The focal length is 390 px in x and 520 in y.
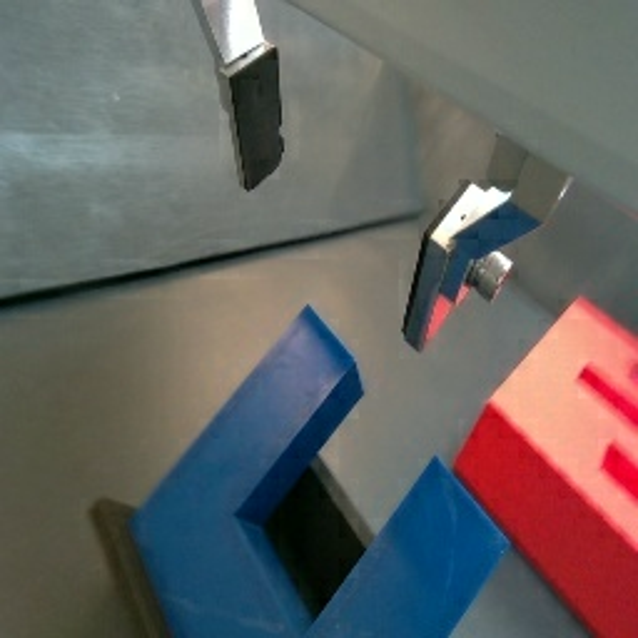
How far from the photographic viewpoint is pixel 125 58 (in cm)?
30.3

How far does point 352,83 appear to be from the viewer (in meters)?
0.490

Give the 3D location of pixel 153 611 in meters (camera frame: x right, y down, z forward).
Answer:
(-0.055, 0.077, 0.134)

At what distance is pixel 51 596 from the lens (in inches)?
6.18

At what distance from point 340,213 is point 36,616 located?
37.2 cm

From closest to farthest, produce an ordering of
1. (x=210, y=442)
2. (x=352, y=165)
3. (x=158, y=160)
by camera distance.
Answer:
(x=210, y=442)
(x=158, y=160)
(x=352, y=165)

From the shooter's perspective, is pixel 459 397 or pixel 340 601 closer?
pixel 340 601

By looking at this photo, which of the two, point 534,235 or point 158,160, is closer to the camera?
point 158,160

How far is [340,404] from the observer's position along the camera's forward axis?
0.538 feet

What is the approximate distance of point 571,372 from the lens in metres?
0.293

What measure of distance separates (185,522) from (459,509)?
9.9 centimetres

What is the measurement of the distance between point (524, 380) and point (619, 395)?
10.2 cm

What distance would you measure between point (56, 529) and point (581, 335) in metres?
0.402

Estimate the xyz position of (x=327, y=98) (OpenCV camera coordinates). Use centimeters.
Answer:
(1.8, -19.4, 45.6)

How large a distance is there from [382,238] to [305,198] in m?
0.117

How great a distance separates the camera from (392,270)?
432 millimetres

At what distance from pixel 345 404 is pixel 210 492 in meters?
0.061

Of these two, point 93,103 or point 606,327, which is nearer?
point 93,103

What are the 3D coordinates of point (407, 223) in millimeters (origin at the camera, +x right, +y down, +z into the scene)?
(132, -99, 537)

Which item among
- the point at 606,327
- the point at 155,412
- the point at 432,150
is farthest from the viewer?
the point at 432,150

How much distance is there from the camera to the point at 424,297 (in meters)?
0.116

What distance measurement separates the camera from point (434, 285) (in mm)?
112

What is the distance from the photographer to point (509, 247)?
0.499m
